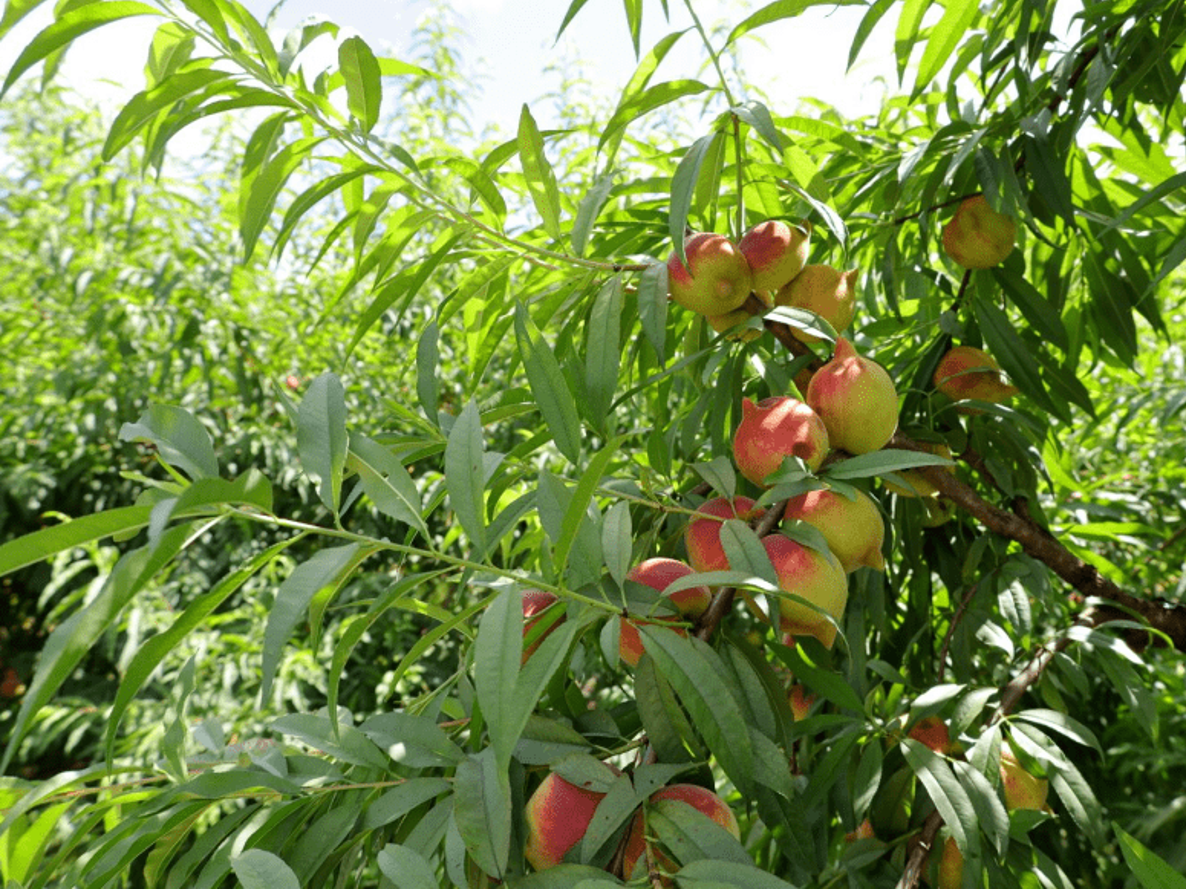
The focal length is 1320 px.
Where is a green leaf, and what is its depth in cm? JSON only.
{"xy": [178, 635], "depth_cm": 56.8}
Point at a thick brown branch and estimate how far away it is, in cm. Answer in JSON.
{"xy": [1165, 614], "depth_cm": 101.4}
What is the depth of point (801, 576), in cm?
74.2
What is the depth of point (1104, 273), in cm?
110.5
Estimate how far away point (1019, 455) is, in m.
1.026
